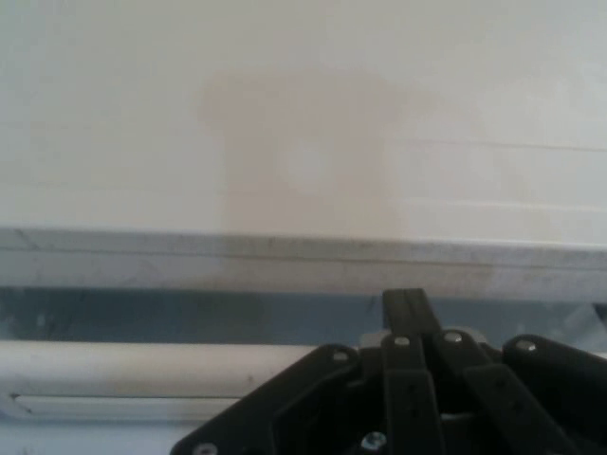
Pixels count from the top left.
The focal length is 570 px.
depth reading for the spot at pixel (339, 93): 27.2 cm
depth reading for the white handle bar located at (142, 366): 20.5 cm
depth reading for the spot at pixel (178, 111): 25.7 cm
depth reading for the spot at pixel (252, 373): 20.8 cm
